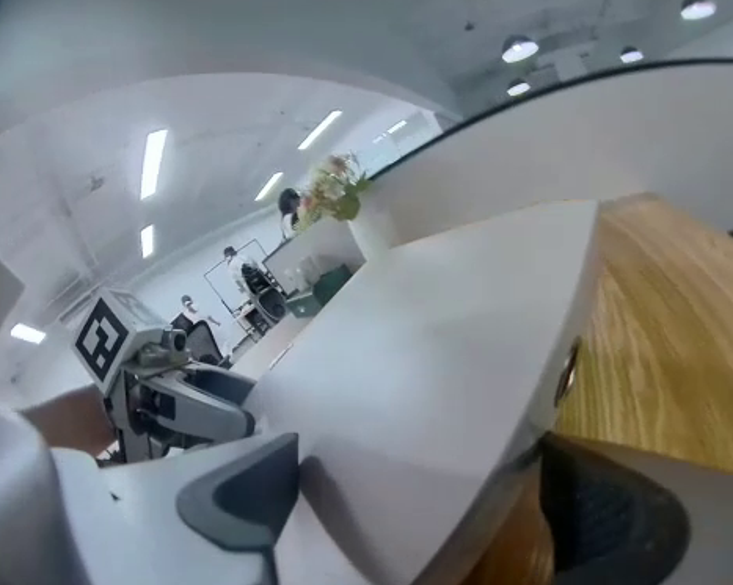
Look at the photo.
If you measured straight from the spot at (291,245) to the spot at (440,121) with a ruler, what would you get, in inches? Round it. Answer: About 185 inches
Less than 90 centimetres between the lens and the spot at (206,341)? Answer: No
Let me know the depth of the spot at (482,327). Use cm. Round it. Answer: About 8 centimetres
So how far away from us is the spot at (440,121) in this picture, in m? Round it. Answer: About 3.95 metres
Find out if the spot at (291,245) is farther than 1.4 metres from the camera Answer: No
